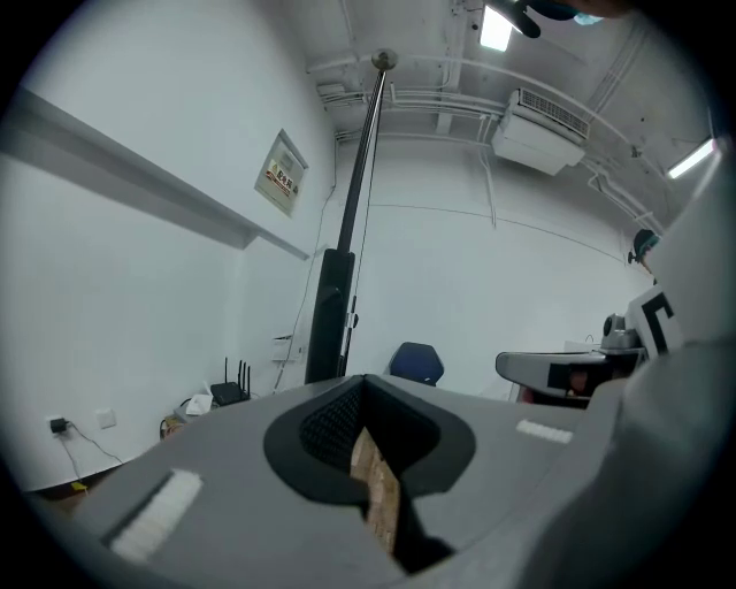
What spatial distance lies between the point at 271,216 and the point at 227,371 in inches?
45.27

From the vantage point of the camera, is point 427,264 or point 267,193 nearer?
point 267,193

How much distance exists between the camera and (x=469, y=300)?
153.8cm

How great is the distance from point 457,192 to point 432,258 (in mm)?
844

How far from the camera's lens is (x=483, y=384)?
143.2 cm

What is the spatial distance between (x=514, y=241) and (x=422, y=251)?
1060mm

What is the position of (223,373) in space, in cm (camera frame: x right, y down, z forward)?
(-98.6, 56.4, 94.1)

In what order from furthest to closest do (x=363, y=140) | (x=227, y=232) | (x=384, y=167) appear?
1. (x=384, y=167)
2. (x=227, y=232)
3. (x=363, y=140)

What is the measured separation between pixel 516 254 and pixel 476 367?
125.2cm

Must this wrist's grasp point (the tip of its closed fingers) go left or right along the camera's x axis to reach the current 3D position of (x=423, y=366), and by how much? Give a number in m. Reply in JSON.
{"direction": "right", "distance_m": 0.476}

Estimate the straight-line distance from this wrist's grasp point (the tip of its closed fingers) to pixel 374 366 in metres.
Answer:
1.660

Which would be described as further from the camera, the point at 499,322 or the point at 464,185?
the point at 464,185

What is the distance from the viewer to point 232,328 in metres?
1.024

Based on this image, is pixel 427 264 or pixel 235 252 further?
pixel 427 264

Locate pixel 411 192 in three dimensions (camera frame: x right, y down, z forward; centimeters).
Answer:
(50.1, -109.9, 172.3)

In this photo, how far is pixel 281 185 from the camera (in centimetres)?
115.3

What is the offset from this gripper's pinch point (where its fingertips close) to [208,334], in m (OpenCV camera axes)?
(-0.981, 0.207, 0.733)

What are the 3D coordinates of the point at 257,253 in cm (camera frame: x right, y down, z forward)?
(-80.1, -28.6, 114.4)

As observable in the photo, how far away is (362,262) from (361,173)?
1524 mm

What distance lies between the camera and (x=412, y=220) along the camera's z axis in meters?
1.697

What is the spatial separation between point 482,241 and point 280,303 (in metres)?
2.088

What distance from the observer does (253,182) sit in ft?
2.844

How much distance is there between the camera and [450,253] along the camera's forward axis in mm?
1606

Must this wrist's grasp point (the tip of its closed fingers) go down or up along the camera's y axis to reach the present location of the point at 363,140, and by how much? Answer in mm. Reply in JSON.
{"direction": "up", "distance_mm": 296}

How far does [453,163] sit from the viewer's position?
1663 mm

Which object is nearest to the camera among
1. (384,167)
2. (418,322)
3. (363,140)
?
(363,140)

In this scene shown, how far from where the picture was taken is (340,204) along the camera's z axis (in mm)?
1857
